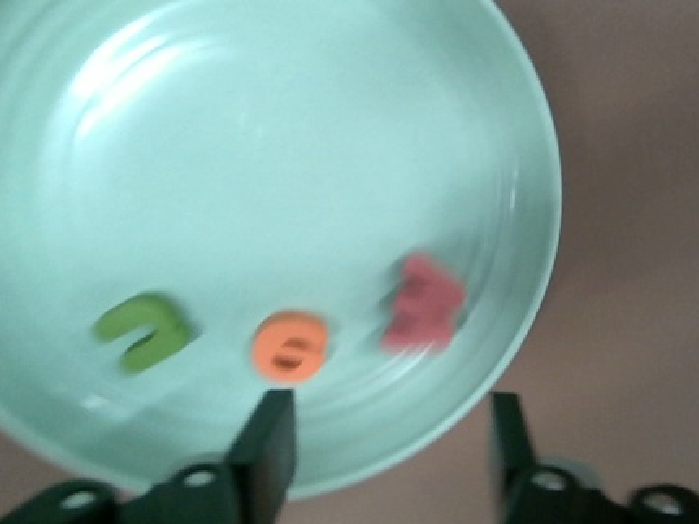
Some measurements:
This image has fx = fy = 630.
range to the green plate at column 210, row 88 from gripper tips: 12.0 cm
